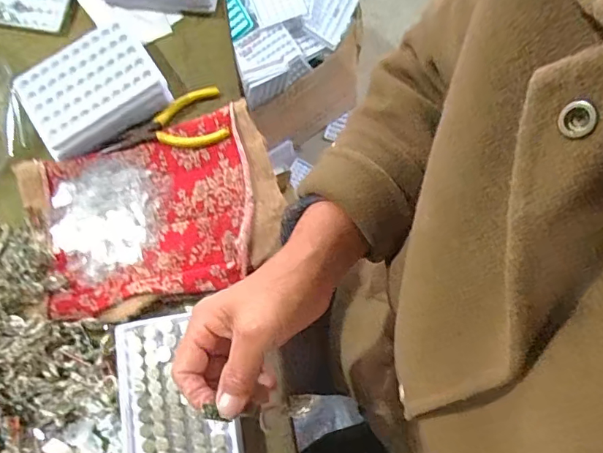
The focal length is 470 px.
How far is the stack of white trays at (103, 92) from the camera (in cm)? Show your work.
Edge pixels: (32, 127), (151, 57)
True span: about 13.4 cm
Span in the image = sqrt((151 - 32)^2 + (127 - 57)^2) = 138 px
Depth = focal length * true span / span in the image = 470 * 13.4 / 138 = 45.6 cm
